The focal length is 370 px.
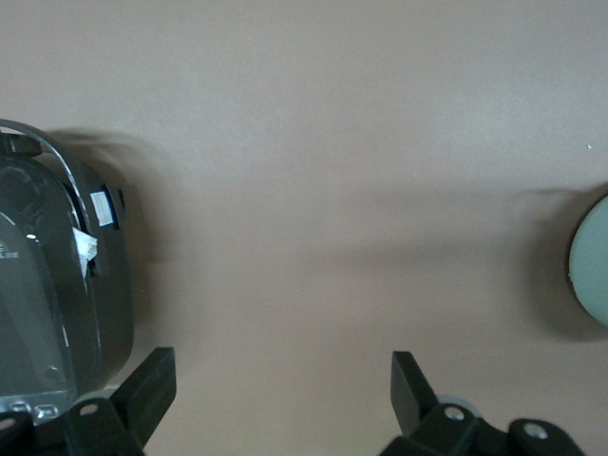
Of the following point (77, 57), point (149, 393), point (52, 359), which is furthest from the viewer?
point (77, 57)

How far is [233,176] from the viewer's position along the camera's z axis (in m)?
0.560

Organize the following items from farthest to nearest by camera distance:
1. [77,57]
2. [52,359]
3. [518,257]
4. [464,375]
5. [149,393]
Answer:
1. [464,375]
2. [518,257]
3. [77,57]
4. [52,359]
5. [149,393]

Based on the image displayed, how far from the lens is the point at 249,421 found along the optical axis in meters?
0.639

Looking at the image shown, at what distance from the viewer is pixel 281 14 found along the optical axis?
0.518 meters

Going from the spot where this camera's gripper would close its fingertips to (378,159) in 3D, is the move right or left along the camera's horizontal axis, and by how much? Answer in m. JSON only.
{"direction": "right", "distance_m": 0.118}

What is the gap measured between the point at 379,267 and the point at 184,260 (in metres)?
0.310

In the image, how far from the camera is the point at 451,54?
20.79 inches

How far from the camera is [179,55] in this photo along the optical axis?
0.527 m

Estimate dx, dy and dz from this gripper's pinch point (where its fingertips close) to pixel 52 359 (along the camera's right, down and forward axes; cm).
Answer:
(-27.3, 8.0, 24.3)

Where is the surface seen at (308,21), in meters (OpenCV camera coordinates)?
(0.002, -0.299, 0.519)

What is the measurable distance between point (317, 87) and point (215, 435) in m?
0.606

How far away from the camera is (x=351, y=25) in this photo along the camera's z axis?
0.521m

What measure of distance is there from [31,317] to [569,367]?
790 mm

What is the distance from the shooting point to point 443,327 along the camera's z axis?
608mm

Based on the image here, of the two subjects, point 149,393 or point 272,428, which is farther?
point 272,428

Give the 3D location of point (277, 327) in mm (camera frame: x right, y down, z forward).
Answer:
(-48, 157, 607)

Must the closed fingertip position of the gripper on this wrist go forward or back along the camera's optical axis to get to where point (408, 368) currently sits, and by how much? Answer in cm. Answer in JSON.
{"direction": "back", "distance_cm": 3.0}

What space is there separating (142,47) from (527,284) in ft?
2.282

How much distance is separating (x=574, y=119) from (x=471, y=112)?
0.510 feet

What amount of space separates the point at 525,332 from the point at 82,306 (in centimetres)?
65.9

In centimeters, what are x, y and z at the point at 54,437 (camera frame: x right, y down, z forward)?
(-7.1, 5.8, 10.2)

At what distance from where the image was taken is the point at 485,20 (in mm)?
520

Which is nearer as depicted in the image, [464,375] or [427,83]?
[427,83]

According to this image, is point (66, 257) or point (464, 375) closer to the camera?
point (66, 257)

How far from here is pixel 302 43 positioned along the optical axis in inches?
20.66

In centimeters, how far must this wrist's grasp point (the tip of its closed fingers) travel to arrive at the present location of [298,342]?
46.4
